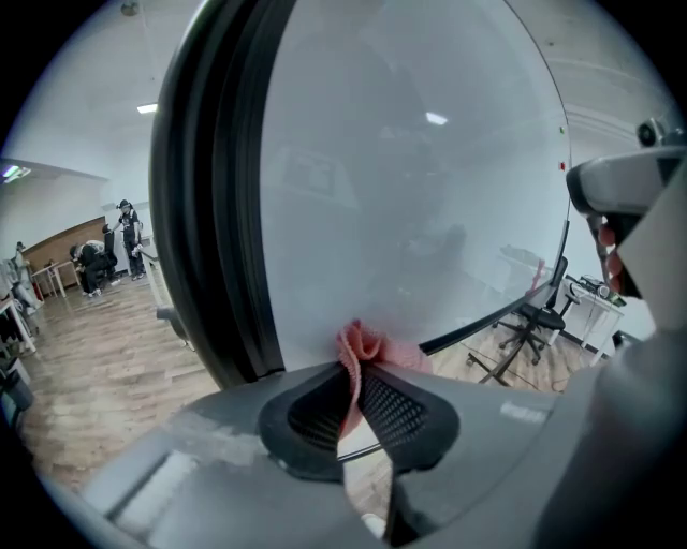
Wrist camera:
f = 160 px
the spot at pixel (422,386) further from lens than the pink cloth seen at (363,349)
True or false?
False.
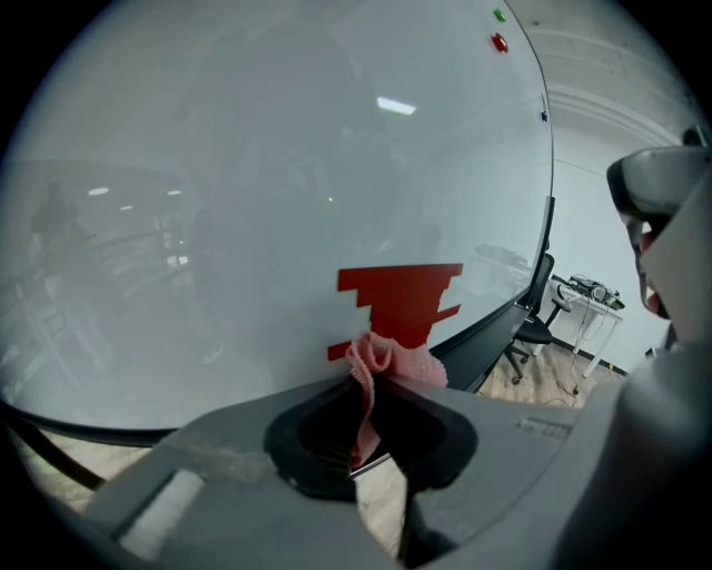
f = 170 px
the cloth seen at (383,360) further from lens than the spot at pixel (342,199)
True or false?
True.
